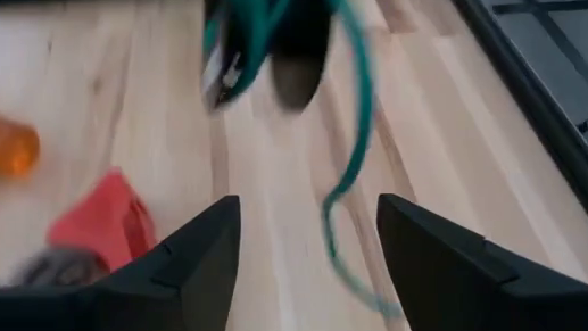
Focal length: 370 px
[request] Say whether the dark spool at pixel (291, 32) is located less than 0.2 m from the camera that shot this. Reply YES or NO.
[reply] YES
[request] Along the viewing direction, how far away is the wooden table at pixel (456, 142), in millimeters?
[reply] 363 mm
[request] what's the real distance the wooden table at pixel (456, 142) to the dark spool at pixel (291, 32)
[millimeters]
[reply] 287 mm
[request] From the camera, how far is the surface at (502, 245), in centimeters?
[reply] 31.1 cm
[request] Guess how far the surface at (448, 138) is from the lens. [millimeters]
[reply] 365 mm
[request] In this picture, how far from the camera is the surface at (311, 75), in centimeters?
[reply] 12.7 cm
